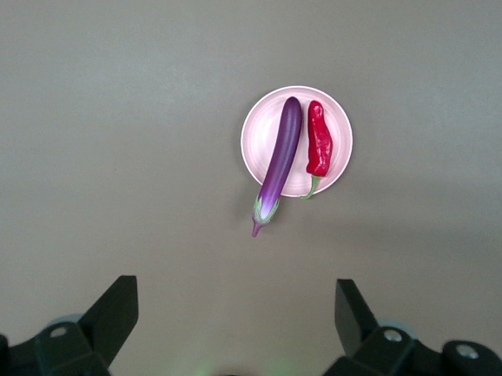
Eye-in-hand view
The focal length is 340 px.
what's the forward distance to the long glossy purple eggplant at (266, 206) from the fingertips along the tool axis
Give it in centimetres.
40.2

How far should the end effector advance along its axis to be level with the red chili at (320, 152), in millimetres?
427

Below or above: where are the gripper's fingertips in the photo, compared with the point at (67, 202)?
below

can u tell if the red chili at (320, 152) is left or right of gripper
right

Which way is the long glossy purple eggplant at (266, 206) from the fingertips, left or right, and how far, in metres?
right: 0.023

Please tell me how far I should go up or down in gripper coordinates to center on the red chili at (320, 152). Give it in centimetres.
up: 5.8

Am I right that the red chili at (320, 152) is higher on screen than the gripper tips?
yes

